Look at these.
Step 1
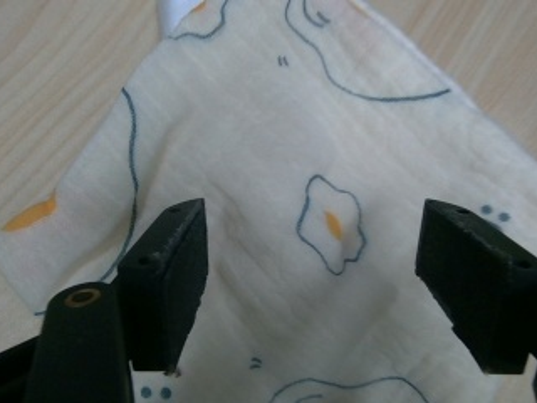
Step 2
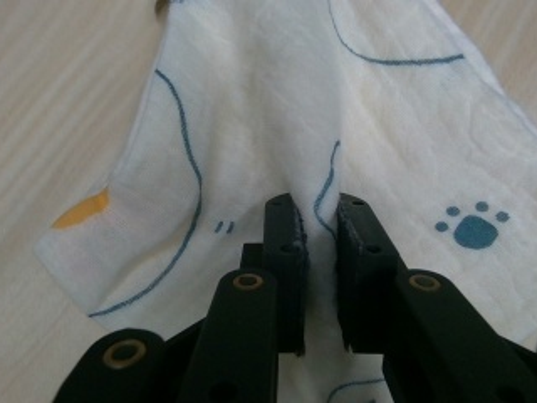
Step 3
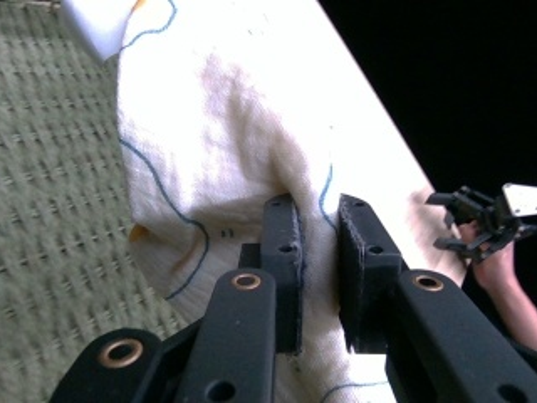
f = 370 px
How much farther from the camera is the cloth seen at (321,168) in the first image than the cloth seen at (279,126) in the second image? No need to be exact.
0.05 m
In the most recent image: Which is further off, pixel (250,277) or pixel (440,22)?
pixel (440,22)
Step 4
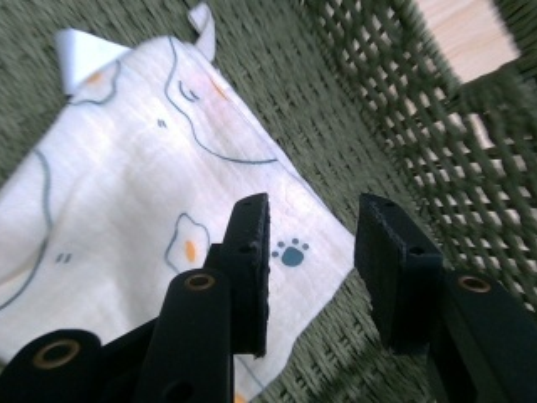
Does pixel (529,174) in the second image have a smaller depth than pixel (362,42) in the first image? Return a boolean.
true
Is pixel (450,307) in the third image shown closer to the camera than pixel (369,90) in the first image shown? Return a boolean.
true
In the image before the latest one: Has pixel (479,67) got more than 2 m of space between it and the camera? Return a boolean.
false
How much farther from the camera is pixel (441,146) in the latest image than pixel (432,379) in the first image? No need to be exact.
0.06 m
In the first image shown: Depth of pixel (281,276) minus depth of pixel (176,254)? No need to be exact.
about 0.05 m
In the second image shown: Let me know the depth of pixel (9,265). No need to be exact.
about 0.12 m
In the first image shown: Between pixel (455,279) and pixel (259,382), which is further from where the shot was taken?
pixel (259,382)
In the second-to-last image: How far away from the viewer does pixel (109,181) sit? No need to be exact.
about 0.27 m
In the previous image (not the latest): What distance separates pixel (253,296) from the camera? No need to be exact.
about 0.07 m
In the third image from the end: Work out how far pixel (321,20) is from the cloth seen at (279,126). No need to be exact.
about 0.03 m
